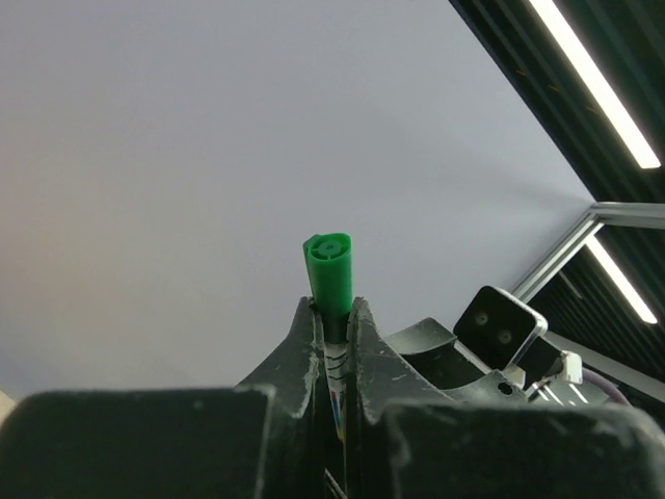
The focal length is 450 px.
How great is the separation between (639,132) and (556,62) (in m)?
0.607

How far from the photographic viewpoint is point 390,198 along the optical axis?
805mm

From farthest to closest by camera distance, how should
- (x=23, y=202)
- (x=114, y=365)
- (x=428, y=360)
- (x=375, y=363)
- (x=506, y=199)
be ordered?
(x=506, y=199) > (x=114, y=365) > (x=23, y=202) > (x=428, y=360) > (x=375, y=363)

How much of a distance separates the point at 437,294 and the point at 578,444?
83.8cm

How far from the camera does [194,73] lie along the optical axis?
2.344ft

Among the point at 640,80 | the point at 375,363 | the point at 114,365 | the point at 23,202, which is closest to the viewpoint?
the point at 375,363

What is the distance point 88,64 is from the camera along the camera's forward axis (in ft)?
2.243

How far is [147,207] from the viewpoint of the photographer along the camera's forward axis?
0.727 m

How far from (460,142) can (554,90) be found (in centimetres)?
236.2

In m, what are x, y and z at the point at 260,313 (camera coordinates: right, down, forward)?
(-0.126, 0.112, 0.786)

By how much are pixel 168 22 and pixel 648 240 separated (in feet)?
11.654

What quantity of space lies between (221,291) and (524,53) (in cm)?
272.6

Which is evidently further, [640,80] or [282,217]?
[640,80]

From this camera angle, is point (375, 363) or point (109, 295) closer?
point (375, 363)

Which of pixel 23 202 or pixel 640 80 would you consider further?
pixel 640 80

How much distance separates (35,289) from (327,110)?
55.3 centimetres

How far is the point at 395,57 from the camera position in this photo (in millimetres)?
772

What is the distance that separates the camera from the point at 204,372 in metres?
0.780

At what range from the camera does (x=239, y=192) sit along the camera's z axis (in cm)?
75.3

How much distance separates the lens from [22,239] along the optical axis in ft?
2.286

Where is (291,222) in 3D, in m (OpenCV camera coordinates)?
(-0.070, -0.045, 0.776)

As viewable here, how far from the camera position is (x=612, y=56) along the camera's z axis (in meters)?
2.212

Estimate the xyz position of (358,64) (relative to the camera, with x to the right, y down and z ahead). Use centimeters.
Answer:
(4.5, -31.4, 76.2)
